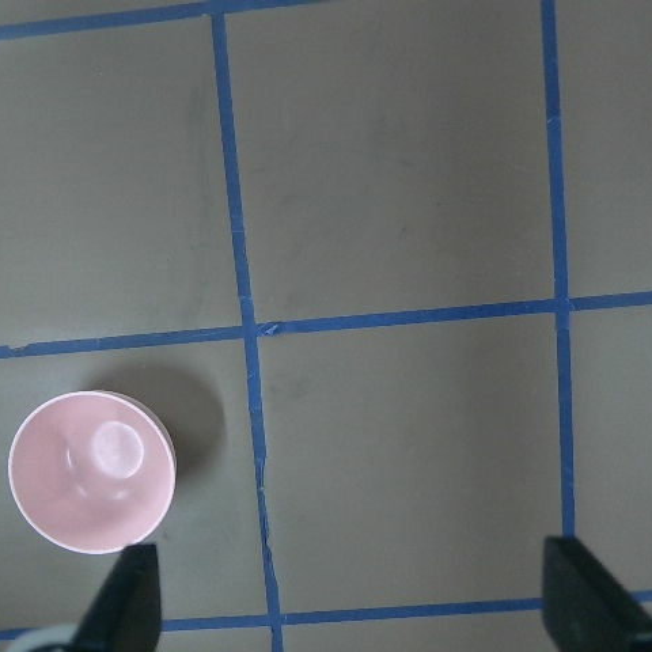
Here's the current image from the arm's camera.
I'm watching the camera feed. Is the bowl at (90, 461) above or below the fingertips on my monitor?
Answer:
The bowl at (90, 461) appears above the fingertips in the image.
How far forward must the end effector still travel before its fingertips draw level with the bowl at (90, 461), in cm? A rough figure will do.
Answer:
Close to 33 centimeters.
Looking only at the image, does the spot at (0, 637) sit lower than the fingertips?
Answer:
Yes.
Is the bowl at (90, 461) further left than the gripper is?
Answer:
Yes
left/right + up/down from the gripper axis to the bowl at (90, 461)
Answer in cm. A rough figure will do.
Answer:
Move the gripper 18 centimeters to the left and 8 centimeters down.
